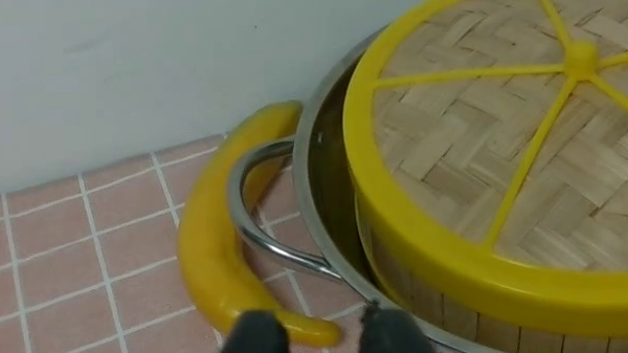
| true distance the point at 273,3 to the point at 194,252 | 156 millimeters |
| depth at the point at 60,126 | 551 millimeters |
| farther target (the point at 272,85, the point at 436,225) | the point at 272,85 |
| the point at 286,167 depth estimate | 551 millimeters |
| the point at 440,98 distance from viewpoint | 437 millimeters |
